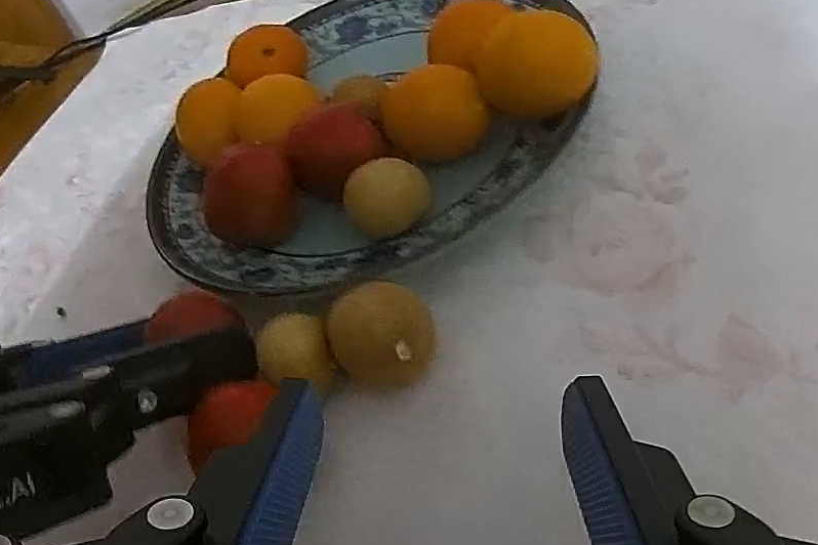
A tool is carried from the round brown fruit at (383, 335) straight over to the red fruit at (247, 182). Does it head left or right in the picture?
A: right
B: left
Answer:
B
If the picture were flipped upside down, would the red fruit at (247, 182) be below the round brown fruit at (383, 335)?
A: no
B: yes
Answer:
B
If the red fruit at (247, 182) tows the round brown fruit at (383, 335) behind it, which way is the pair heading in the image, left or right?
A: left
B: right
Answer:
A
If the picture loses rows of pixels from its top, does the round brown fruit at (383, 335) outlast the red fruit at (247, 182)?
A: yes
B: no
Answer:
A
